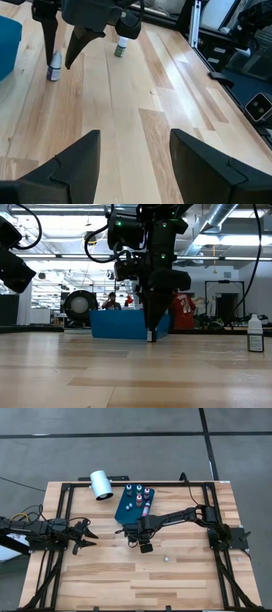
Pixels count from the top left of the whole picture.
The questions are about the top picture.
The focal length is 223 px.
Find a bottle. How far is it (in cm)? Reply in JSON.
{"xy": [53, 69], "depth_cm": 32.9}
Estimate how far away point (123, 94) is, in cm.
37.2
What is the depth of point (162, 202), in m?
0.239
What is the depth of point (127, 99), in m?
0.365
